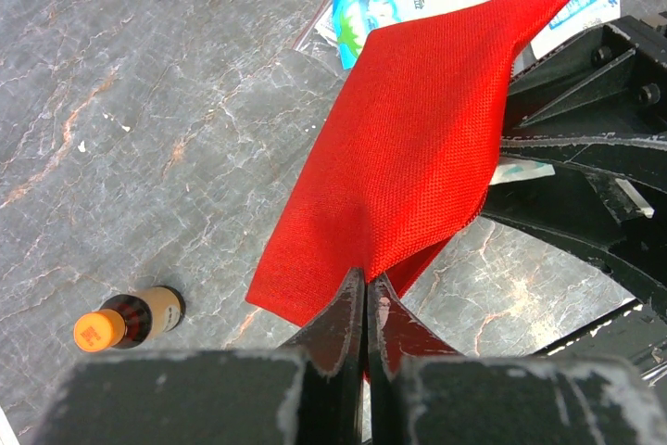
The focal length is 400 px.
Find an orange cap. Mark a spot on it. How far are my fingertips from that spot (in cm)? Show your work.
Where the fingertips would meet: at (366, 274), depth ≈ 14.9 cm
Orange cap: at (99, 328), depth ≈ 28.8 cm
Forward = object depth − fingertip depth = 28.8 − 14.9 = 13.9 cm
Right of the fingertips ≈ -19.6 cm
Down from the fingertips ≈ 5.7 cm
Distance = √(forward² + right² + down²) = √(13.9² + (-19.6)² + 5.7²) = 24.7 cm
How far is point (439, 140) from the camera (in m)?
0.136
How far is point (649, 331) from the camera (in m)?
0.380
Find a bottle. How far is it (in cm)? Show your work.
Location: (138, 315)
Edges: (75, 332), (183, 308)
Size in pixels = √((183 − 75)² + (332 − 308)²) = 111 px
True size ≈ 9.3 cm
Depth = focal length × true size ÷ size in pixels = 400 × 9.3 ÷ 111 = 33.5 cm
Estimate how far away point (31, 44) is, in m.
0.394
